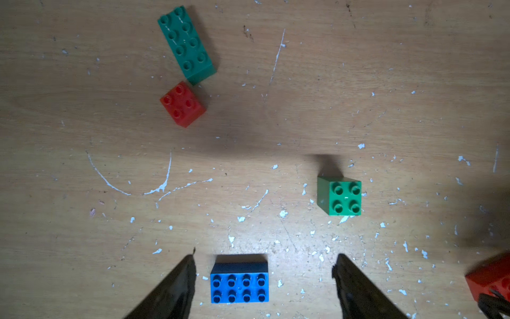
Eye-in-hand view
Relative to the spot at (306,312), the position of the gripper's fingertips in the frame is higher.
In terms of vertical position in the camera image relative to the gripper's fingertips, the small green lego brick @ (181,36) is further up.
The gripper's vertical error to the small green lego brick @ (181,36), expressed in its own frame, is 11.3 cm up.
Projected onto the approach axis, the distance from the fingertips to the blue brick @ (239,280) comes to 5.8 cm.
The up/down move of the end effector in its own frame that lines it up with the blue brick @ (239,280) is 11.2 cm down.
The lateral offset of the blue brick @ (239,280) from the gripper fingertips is 2.2 cm to the left.
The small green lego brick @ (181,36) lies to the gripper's left.
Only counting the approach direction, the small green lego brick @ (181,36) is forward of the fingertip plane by 15.7 cm.
